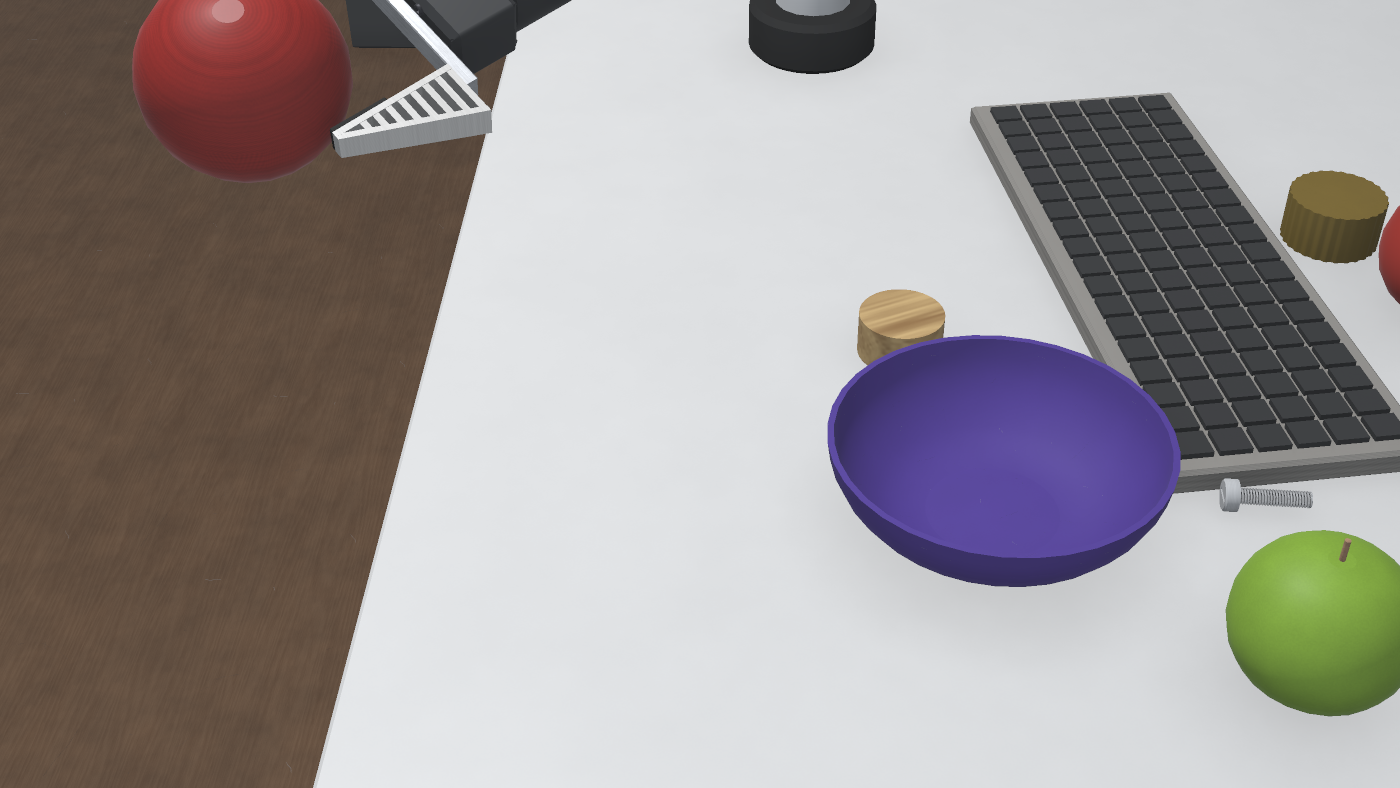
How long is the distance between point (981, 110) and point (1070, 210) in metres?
0.13

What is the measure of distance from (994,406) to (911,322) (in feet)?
0.23

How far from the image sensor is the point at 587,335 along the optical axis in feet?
2.95

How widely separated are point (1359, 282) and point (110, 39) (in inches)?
88.11

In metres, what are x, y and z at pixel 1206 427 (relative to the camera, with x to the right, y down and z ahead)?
(0.241, 0.016, 0.808)

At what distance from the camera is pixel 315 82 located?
646 millimetres

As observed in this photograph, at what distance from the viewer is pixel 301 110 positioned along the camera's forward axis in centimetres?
64.5

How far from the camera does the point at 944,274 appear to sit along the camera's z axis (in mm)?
941

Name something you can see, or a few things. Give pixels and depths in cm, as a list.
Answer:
- keyboard (1189, 292): 89.5 cm
- cylinder (897, 322): 86.5 cm

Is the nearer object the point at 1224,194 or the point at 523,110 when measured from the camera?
the point at 1224,194

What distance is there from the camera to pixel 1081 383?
80.4 cm

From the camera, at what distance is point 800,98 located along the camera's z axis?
1.10m

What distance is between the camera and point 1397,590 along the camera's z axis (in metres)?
0.65

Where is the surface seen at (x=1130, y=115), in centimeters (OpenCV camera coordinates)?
(26.5, -17.1, 104.6)

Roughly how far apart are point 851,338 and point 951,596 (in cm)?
19.4

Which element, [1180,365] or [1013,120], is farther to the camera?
[1013,120]

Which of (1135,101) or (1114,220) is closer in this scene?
(1114,220)

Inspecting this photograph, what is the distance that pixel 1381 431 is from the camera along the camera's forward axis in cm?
80.2
